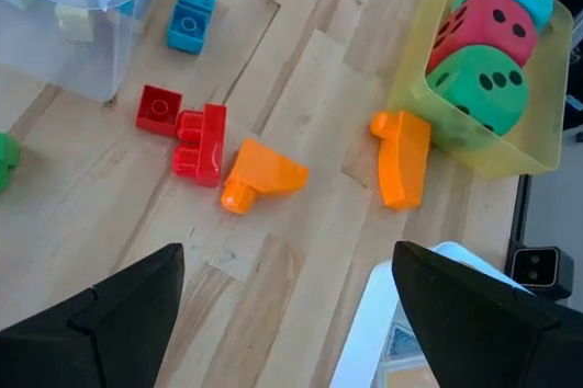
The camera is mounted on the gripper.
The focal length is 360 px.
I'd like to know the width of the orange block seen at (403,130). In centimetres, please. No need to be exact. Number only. 5
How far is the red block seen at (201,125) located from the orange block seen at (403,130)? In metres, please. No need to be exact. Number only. 0.20
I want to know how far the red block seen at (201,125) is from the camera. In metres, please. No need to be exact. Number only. 0.30
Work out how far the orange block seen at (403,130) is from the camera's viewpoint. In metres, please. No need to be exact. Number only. 0.36
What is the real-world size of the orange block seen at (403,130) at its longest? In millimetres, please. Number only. 99
